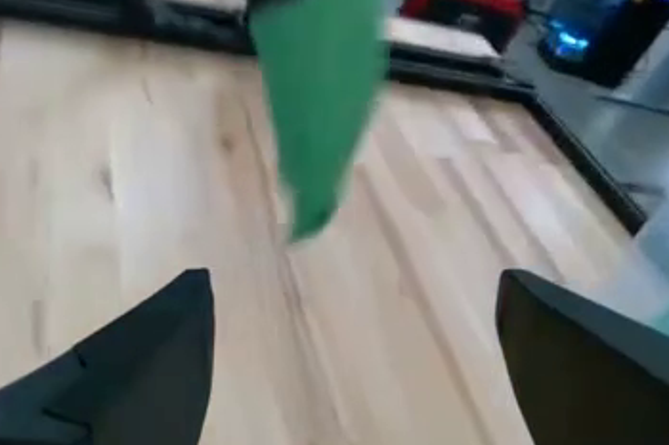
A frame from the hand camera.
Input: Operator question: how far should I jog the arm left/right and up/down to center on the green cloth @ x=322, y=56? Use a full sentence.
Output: To aim the arm at the green cloth, jog it 0.7cm to the left and 4.0cm up.
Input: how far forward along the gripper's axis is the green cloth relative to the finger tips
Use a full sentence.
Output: Along the gripper's pointing direction, the green cloth lies ahead of the fingertips by 2.1cm.
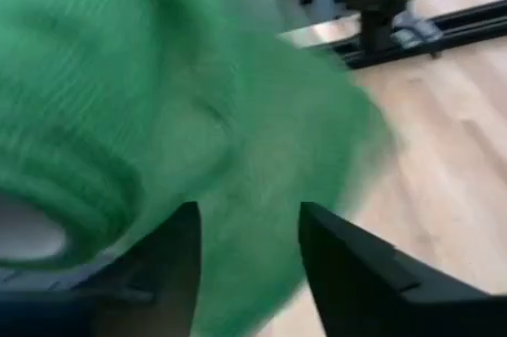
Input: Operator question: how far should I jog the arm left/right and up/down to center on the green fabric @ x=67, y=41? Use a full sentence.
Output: To aim the arm at the green fabric, jog it 4.3cm to the left and 5.3cm up.
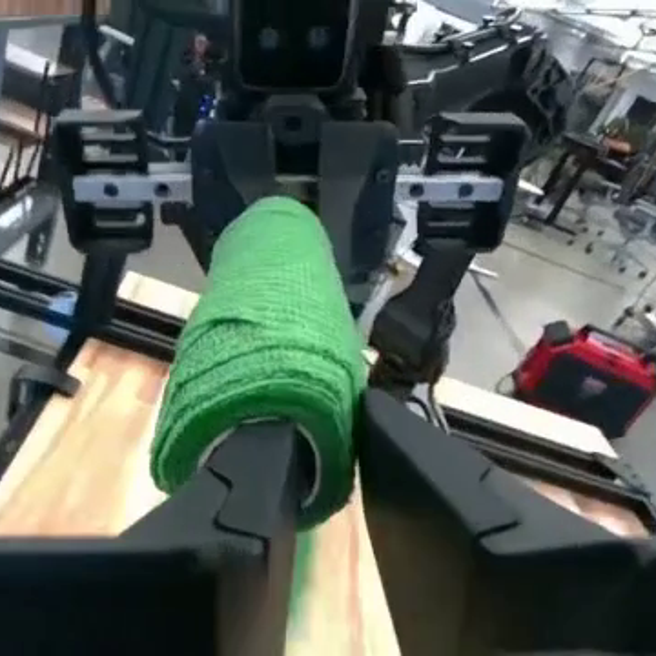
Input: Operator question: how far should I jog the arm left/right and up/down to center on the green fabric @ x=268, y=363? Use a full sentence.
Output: To aim the arm at the green fabric @ x=268, y=363, jog it 1.1cm to the left and 1.7cm up.
